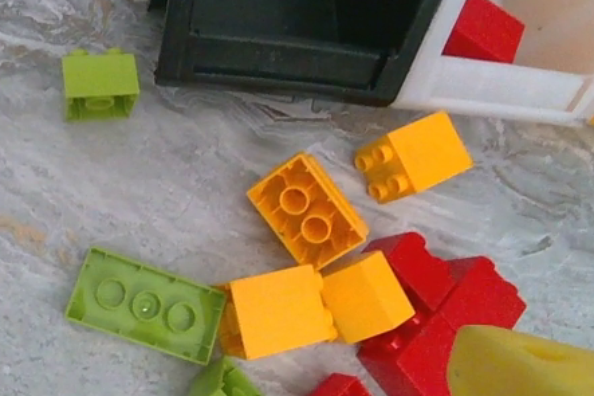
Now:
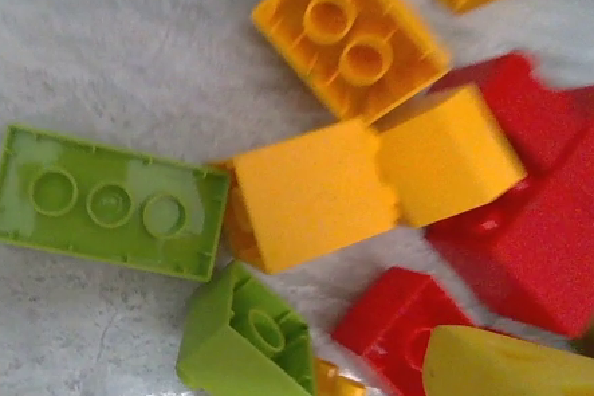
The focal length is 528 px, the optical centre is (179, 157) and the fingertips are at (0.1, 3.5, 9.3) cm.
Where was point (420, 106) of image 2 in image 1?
[350, 261]
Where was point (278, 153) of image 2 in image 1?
[258, 282]
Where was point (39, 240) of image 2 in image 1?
[99, 325]
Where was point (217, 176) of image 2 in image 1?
[218, 294]
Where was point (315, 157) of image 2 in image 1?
[282, 287]
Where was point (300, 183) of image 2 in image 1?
[271, 302]
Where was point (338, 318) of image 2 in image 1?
out of view
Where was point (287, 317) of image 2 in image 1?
out of view
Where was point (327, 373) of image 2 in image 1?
out of view
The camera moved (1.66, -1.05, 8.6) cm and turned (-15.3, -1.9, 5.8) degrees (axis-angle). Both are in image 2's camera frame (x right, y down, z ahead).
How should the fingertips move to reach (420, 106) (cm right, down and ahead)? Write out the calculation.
Same point in image 1: (350, 261)
Lens distortion: small
Without the rotation = (350, 261) rotated by (15.3, 1.9, -5.8) degrees = (370, 101)
Shift in x = 370 − 420 = -50 px
Pixels from centre = 370 − 179 = 191 px
Depth = (focal length × move right − pixels from centre × move ahead) ÷ shift = (528 × 1.66 − 191 × 8.6) ÷ (-50) = (876.48 − 1642.6) ÷ (-50) = -766.12 ÷ (-50) = 15.3 cm
Right of the camera = (x − centre x) × depth ÷ focal length = (420 − 179) × 15.3 ÷ 528 = 7.0 cm
Down from the camera = (y − centre y) × depth ÷ focal length = (106 − 157) × 15.3 ÷ 528 = -1.5 cm
Offset = (right, down, depth) − fingertips = (7.0, -1.5, 15.3) − (0.1, 3.5, 9.3) = (6.9, -5.0, 6.0) cm
Between the fingers? no
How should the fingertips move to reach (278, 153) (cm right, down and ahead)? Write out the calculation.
Same point in image 1: (258, 282)
Lens distortion: small
Without the rotation = (258, 282) rotated by (15.3, 1.9, -5.8) degrees = (279, 130)
Shift in y = 130 − 153 = -23 px
Pixels from centre = 130 − 157 = -27 px
Depth = (focal length × move down − pixels from centre × move ahead) ÷ shift = (528 × (-1.05) − (-27) × 8.6) ÷ (-23) = (-554.4 − (-232.2)) ÷ (-23) = -322.2 ÷ (-23) = 14.0 cm
Right of the camera = (x − centre x) × depth ÷ focal length = (278 − 179) × 14.0 ÷ 528 = 2.6 cm
Down from the camera = (y − centre y) × depth ÷ focal length = (153 − 157) × 14.0 ÷ 528 = -0.1 cm
Offset = (right, down, depth) − fingertips = (2.6, -0.1, 14.0) − (0.1, 3.5, 9.3) = (2.5, -3.6, 4.7) cm
Between the fingers? no
